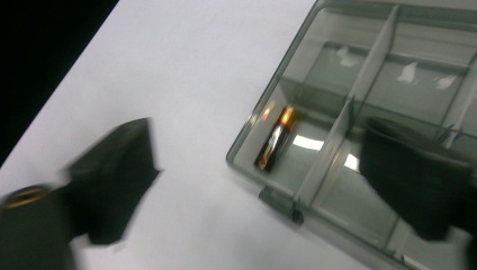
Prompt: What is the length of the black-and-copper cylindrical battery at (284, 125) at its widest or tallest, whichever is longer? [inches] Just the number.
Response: 2.0

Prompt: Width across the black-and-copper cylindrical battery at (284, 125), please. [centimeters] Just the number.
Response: 1.3

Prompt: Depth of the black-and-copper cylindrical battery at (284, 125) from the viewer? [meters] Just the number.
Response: 0.174

